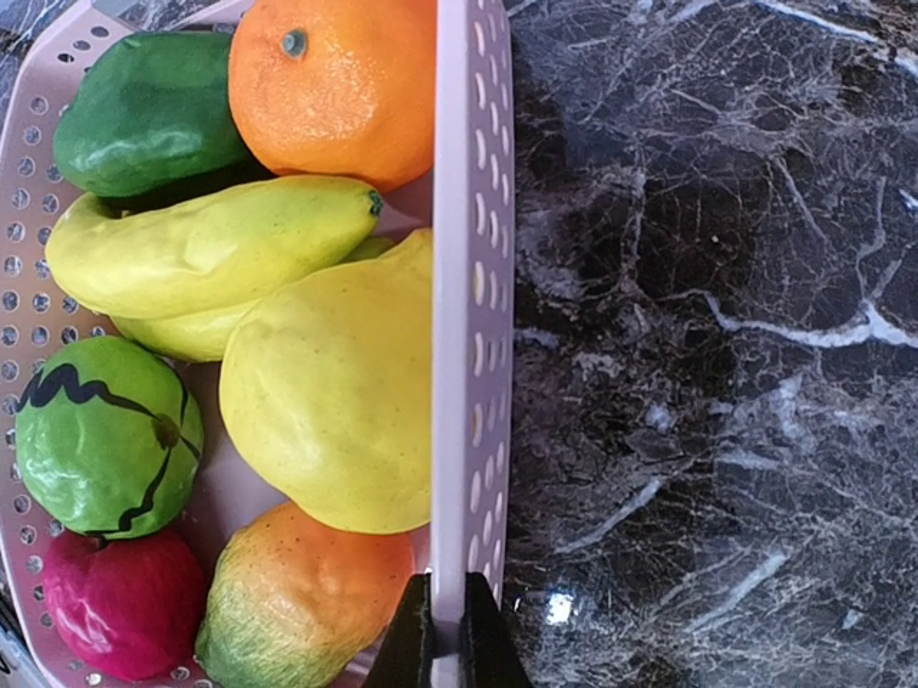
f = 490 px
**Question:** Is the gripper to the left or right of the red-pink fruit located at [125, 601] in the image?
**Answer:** right

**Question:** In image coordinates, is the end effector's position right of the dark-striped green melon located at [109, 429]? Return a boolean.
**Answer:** True

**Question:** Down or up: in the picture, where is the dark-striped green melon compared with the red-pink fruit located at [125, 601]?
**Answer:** up

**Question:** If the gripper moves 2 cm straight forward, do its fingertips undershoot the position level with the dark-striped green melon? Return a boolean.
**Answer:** True

